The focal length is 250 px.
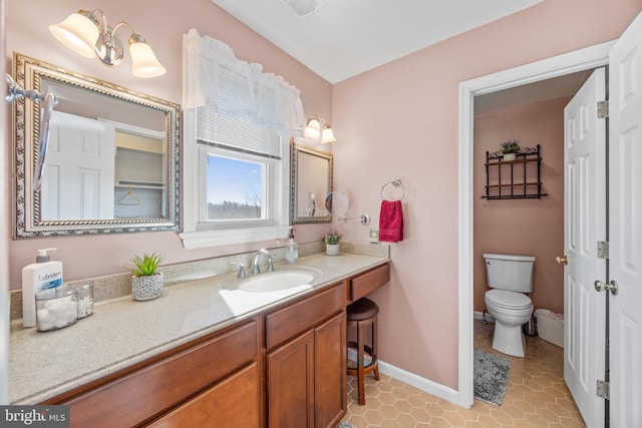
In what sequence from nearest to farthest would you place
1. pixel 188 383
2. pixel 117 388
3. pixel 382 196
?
pixel 117 388 < pixel 188 383 < pixel 382 196

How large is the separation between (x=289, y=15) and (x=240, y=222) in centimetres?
133

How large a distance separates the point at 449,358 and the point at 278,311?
4.48 ft

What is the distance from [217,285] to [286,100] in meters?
1.33

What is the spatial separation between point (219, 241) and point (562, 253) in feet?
10.2

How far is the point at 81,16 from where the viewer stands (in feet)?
2.95

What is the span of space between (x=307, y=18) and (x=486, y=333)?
125 inches

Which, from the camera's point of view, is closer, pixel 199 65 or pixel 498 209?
pixel 199 65

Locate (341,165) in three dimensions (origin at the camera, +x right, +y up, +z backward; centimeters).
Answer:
(19, 44, -229)

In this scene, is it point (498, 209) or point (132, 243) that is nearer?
point (132, 243)

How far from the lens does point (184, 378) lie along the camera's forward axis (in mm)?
784

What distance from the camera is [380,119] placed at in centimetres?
206

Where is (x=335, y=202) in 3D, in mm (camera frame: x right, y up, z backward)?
(130, 99, -2266)

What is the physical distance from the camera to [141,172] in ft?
3.93

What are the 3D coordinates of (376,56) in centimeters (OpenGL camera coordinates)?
(43, 122, -196)

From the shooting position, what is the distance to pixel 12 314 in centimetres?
86

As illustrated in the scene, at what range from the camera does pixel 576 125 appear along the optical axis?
163cm

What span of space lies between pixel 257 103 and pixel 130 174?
842 millimetres

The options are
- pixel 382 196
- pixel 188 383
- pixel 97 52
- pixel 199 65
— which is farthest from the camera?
pixel 382 196

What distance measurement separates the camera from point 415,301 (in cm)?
188

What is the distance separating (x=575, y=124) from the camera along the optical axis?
1647 mm

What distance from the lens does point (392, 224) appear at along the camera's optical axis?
73.7 inches

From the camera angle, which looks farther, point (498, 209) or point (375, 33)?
point (498, 209)
